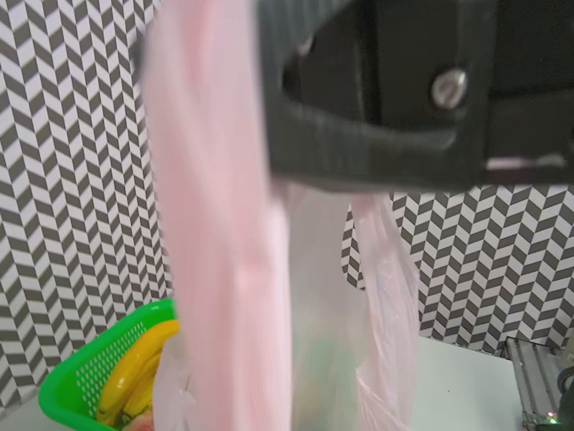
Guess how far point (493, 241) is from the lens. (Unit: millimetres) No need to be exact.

roughly 672 millimeters

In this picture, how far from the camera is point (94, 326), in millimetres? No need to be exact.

roughly 627 millimeters

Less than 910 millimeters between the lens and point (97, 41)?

yes

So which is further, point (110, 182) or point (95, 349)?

point (110, 182)

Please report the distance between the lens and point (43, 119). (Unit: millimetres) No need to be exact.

roughly 526 millimeters

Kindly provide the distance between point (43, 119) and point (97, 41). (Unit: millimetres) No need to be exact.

roughly 158 millimeters

